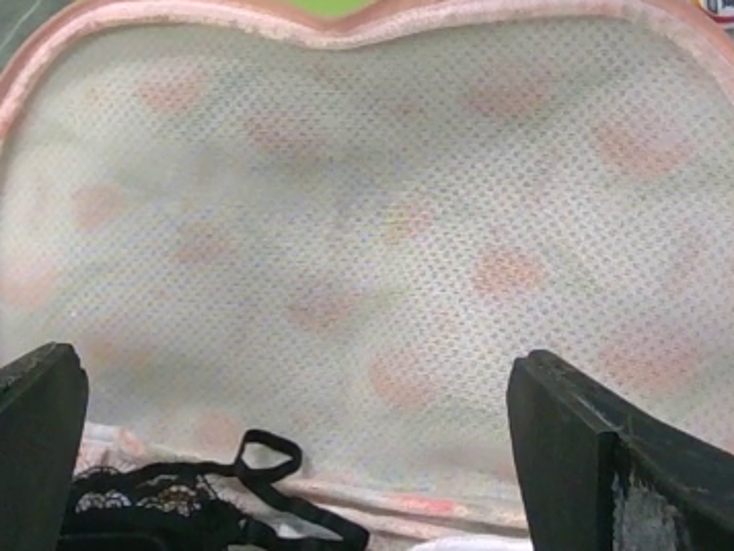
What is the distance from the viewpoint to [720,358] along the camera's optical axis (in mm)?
268

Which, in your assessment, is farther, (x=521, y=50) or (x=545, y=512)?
(x=521, y=50)

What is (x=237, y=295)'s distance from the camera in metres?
0.335

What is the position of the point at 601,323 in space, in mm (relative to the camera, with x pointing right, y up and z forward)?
(72, -15, 278)

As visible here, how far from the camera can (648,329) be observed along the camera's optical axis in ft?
0.900

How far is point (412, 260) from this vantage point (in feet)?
1.014

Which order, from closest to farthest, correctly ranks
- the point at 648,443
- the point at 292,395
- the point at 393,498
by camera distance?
1. the point at 648,443
2. the point at 393,498
3. the point at 292,395

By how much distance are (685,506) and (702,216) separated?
8.45 inches

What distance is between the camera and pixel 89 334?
0.346 m

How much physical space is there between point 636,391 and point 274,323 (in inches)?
5.22

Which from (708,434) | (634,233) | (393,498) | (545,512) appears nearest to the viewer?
(545,512)

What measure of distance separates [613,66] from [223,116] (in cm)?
13.1

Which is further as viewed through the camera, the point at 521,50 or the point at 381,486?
the point at 381,486

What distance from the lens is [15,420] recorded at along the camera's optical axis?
0.115 meters

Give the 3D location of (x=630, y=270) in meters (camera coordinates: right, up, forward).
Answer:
(0.081, 0.002, 0.281)

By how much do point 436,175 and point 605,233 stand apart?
0.059 meters

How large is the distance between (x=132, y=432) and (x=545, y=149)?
18.7 cm

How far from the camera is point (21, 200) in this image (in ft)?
1.129

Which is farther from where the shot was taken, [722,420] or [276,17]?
[276,17]

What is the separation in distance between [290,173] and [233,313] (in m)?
0.060

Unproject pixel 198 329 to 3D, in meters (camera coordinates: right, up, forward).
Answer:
(-0.065, -0.021, 0.339)

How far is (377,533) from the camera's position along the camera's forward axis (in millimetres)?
307

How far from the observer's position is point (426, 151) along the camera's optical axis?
302mm
